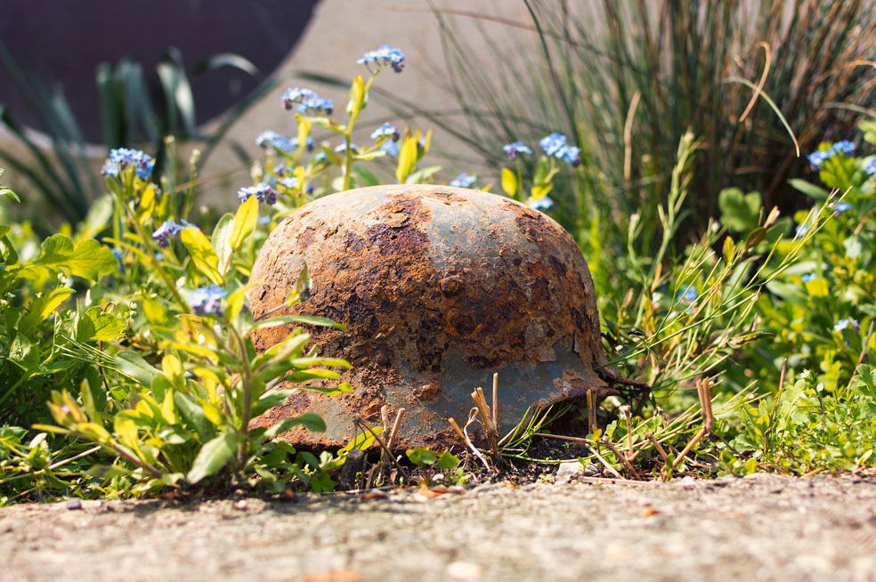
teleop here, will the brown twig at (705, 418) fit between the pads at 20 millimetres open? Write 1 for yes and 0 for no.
1

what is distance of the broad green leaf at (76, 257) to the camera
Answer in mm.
I'd estimate 802 millimetres.

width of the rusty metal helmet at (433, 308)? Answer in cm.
About 27.2 centimetres, judging by the image.

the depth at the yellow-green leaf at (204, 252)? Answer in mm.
Its depth is about 702 millimetres.

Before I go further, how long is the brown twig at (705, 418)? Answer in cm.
I make the brown twig at (705, 418) about 6.9 centimetres.

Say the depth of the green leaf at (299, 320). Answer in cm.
About 63.3 centimetres from the camera.

